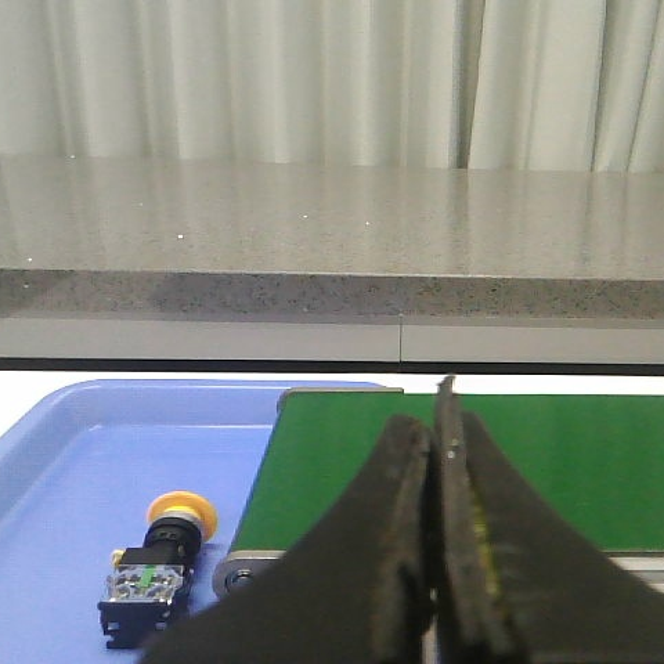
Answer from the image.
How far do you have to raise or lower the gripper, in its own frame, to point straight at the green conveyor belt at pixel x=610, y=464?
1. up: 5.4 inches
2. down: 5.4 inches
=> 2
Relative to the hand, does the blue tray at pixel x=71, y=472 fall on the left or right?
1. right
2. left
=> 2
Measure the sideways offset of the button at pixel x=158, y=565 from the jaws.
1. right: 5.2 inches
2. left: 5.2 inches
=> 2
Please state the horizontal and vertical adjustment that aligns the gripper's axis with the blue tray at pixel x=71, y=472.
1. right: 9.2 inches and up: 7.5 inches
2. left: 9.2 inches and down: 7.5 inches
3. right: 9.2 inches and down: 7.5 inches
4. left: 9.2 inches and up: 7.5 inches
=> 2
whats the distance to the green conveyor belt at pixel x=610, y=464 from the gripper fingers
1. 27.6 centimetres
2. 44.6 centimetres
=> 1
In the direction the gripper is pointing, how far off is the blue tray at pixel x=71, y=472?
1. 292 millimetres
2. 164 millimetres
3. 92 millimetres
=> 1
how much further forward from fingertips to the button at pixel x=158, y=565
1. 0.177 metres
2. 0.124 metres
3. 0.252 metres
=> 1
